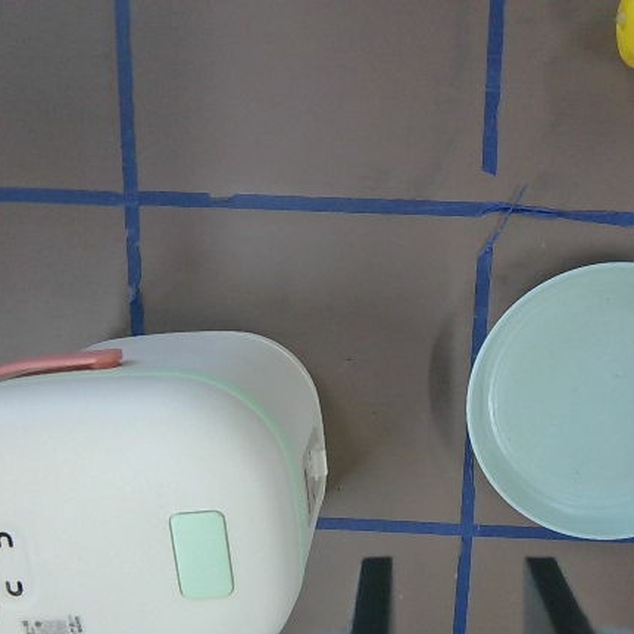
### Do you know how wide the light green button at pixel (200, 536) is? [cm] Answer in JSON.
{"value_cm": 2.6}

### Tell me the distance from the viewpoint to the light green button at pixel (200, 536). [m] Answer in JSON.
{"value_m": 0.321}

